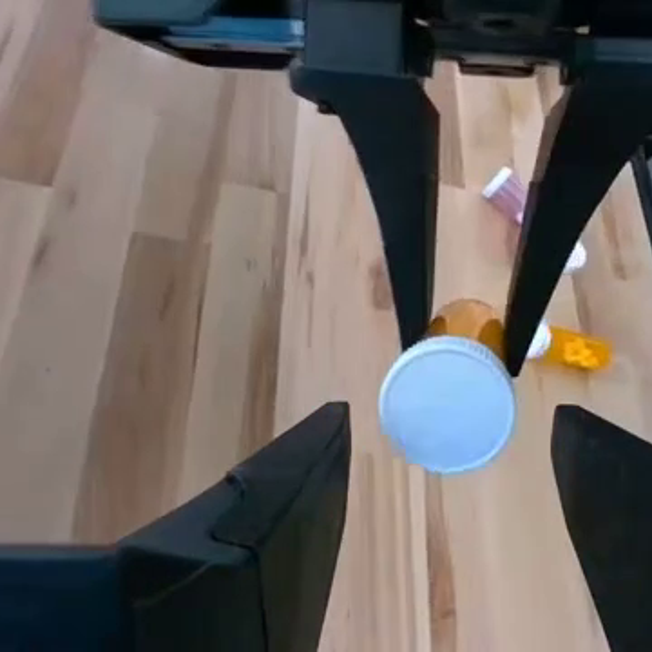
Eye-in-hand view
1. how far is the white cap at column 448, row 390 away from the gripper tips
Around 0.8 cm, I'd say.
